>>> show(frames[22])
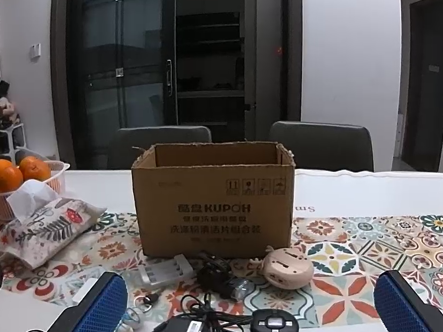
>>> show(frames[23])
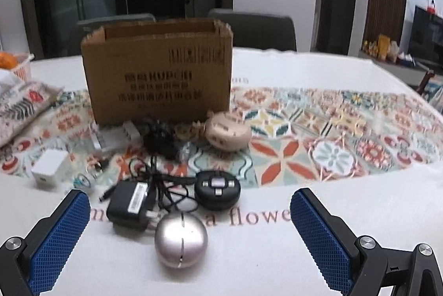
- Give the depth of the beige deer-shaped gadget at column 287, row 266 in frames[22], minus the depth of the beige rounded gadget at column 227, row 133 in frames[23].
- 0.052 m
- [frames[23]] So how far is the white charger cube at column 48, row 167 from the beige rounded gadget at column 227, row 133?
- around 0.254 m
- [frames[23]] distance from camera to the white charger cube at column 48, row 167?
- around 0.290 m
